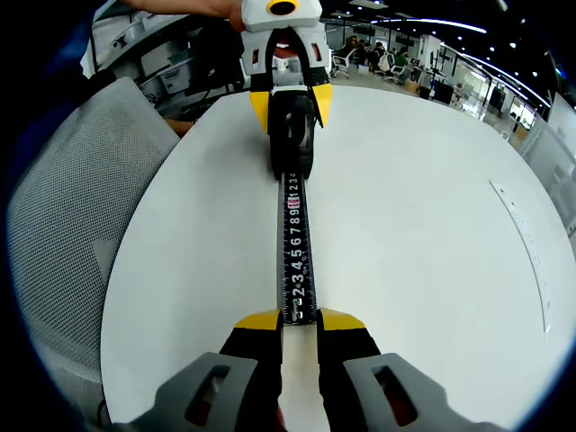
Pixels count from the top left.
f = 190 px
does the black tape measure case at (292, 135) sit further than 20 cm away from the lens
(Y/N) N.
What depth would a depth sensor at the camera report for the surface at (267, 136)? ~27.1 cm.
What's the range from the camera to the surface at (386, 186)? ~19.6 cm.
How much is the distance from the surface at (355, 186) to the black tape measure case at (292, 135)? ~8.5 cm.
How distant is the surface at (198, 137) from the surface at (408, 96)? ~62.1 cm.
